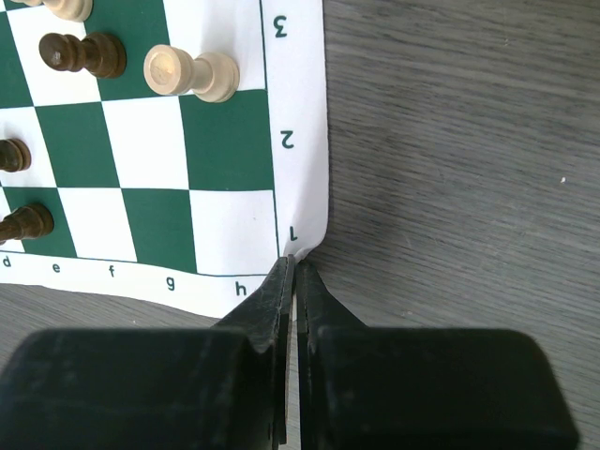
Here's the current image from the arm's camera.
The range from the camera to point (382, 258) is 14.1 cm.
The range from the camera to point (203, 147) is 14.5 cm.
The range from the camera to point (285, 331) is 8.2 cm.
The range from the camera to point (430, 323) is 14.5 cm.
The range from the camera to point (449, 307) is 14.1 cm.
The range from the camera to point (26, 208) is 17.4 cm.
